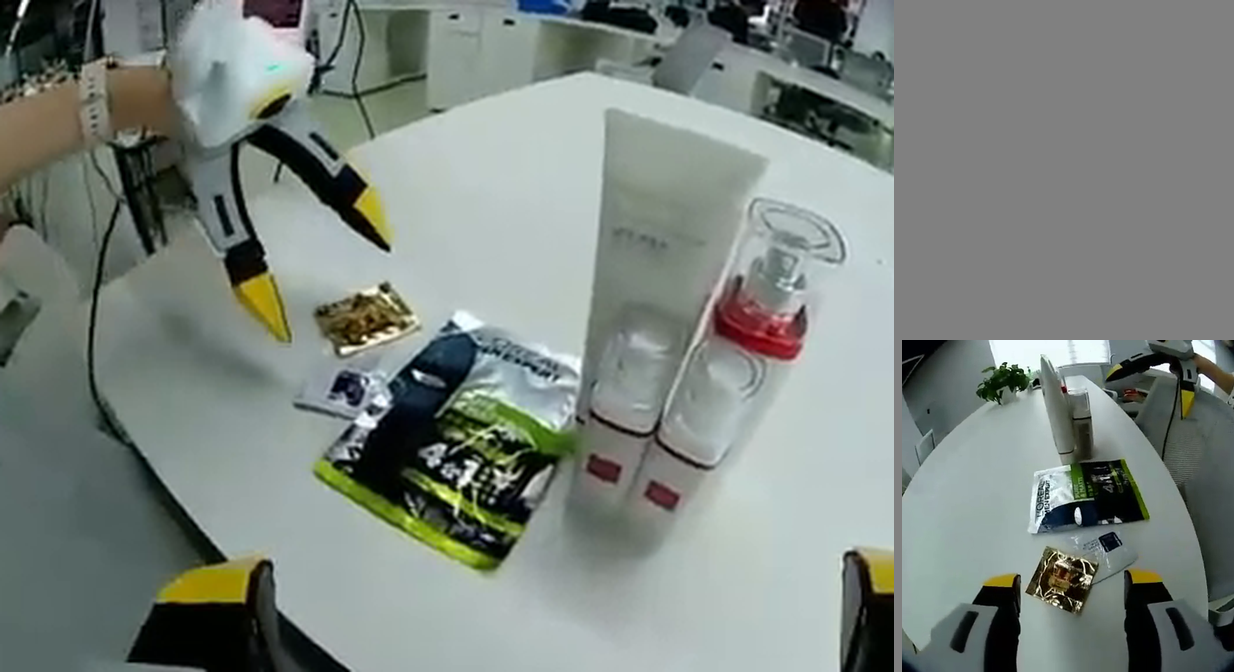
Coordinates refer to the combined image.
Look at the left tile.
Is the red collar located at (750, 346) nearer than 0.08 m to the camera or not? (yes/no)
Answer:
no
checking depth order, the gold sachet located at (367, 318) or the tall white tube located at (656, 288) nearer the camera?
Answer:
the tall white tube
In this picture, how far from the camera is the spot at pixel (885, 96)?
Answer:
2.087 m
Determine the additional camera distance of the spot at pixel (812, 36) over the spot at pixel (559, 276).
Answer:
2.002 m
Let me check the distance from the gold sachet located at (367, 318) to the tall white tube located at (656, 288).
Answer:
0.235 m
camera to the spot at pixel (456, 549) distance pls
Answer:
0.230 m
